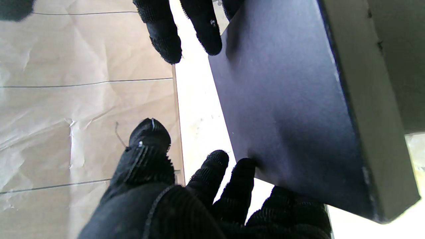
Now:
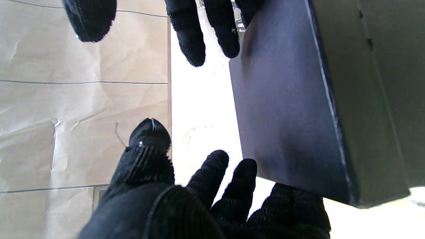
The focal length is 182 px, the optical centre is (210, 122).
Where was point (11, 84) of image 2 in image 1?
[27, 90]
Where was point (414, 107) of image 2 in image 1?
[405, 54]
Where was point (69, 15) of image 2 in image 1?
moved
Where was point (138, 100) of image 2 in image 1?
[146, 95]
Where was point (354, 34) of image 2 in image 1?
moved
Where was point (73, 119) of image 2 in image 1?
[86, 118]
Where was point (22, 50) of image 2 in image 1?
[34, 57]
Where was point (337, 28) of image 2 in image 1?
moved
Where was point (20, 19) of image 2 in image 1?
[30, 29]
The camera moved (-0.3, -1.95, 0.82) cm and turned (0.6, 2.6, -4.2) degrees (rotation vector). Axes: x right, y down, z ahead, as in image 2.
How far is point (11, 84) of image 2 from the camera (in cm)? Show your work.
Same point in image 1: (27, 90)
Lens distortion: too large to triangulate
Depth by eye ≈ 38.7 cm
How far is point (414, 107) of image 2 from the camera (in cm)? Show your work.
Same point in image 1: (405, 54)
Lens distortion: too large to triangulate
Depth by eye ≈ 8.9 cm
